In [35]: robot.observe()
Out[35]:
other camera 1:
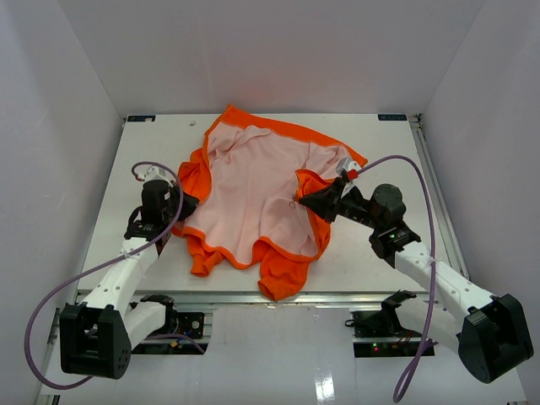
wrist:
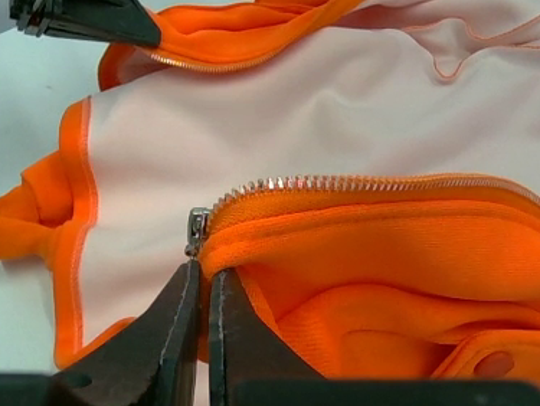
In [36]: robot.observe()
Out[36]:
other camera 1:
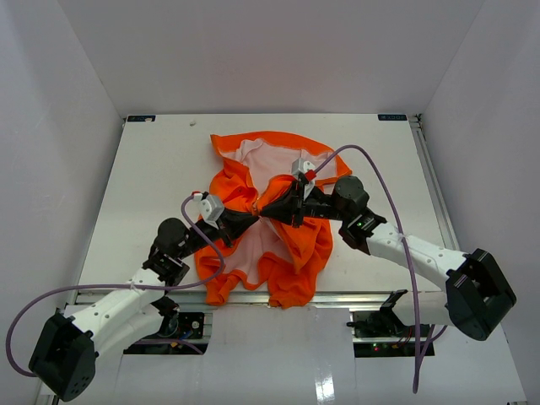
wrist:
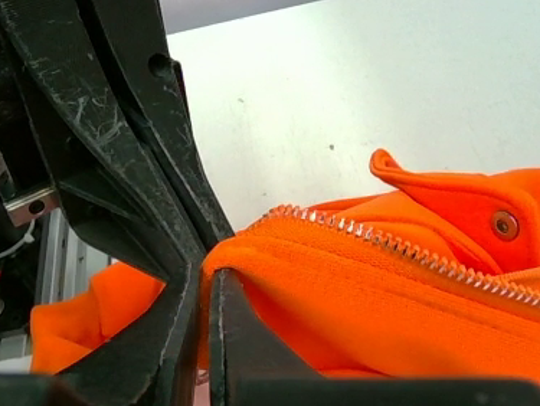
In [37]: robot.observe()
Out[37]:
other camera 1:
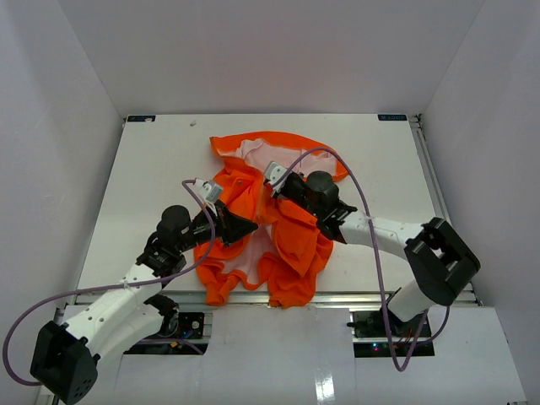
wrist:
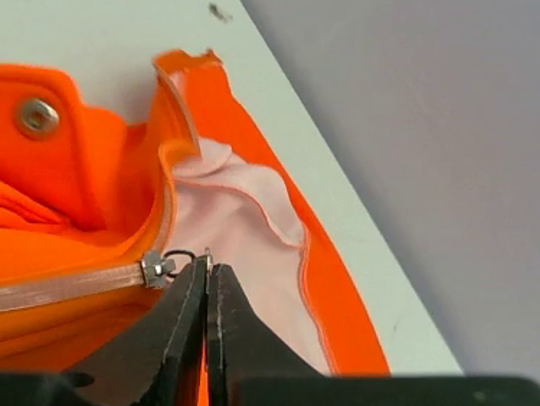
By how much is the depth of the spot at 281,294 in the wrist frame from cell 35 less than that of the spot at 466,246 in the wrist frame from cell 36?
95 millimeters
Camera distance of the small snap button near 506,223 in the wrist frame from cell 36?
259 millimeters
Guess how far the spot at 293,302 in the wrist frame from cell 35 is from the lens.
179 millimeters
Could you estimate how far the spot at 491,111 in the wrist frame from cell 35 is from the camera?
483 millimeters
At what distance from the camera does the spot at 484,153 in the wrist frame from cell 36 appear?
494 millimeters
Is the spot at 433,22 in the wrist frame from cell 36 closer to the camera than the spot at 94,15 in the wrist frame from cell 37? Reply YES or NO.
NO
